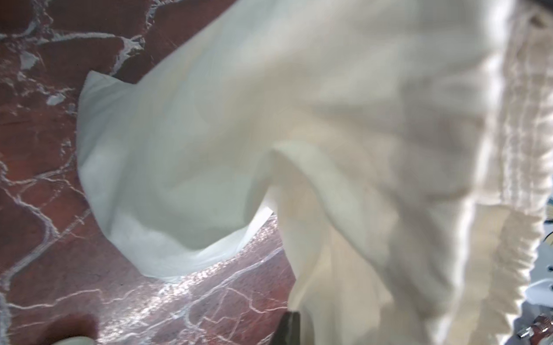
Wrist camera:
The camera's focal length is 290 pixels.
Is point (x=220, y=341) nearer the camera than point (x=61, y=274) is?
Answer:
No
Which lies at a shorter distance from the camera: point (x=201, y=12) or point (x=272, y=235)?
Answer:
point (x=201, y=12)
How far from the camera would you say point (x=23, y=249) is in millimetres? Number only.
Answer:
276
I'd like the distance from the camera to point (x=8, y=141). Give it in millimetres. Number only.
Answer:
264
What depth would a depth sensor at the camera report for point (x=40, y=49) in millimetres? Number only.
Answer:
265
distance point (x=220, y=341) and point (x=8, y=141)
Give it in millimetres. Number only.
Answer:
261
